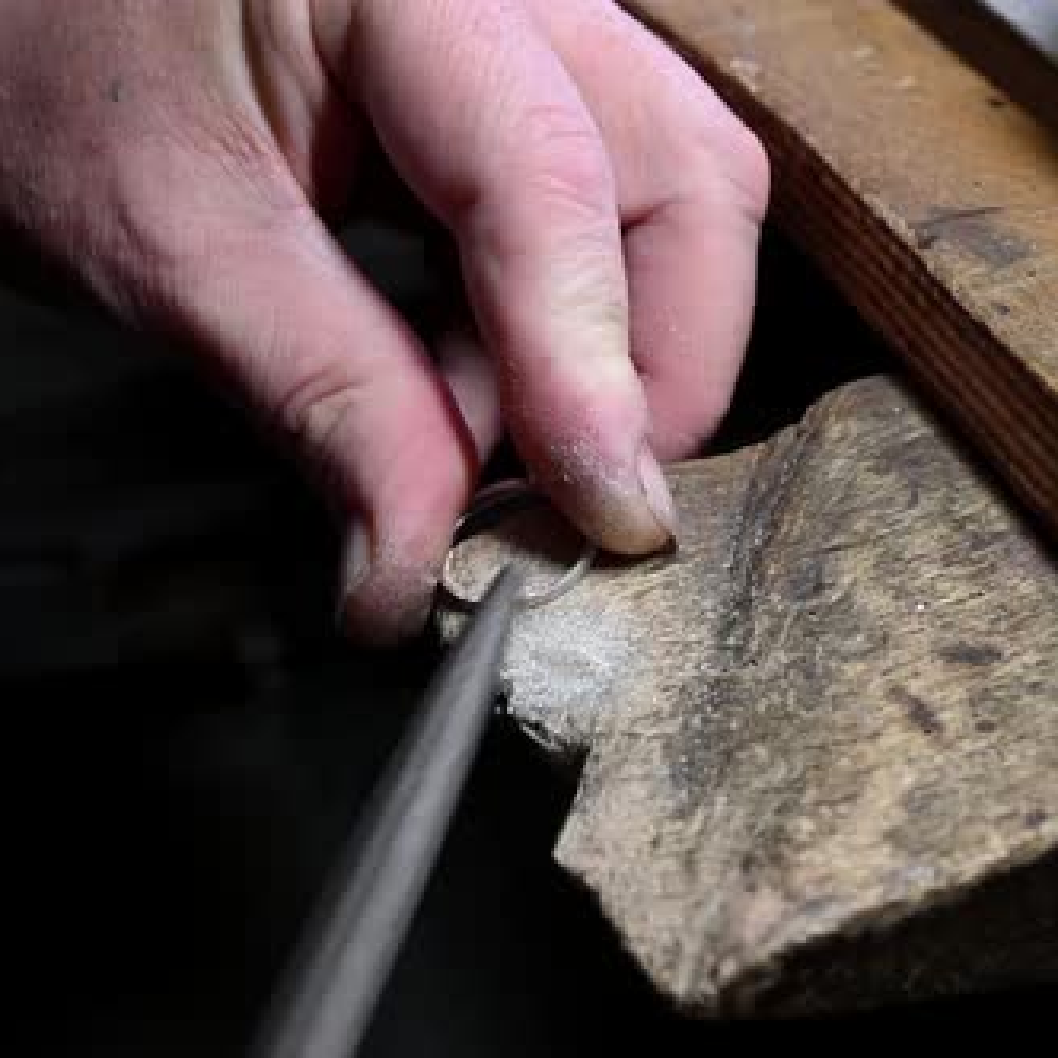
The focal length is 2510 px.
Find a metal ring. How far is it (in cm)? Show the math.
Location: (489, 517)
Edges: (466, 508), (575, 584)
Apparent size = sqrt((575 - 466)**2 + (584 - 508)**2) = 133 px
True size ~ 1.8 cm
Depth = focal length * true size / apparent size = 2510 * 1.8 / 133 = 34.0 cm
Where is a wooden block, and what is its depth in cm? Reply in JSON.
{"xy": [846, 731], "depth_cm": 27.9}
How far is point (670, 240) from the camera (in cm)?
35.5
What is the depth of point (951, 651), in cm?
28.6
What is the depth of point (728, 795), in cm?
27.5
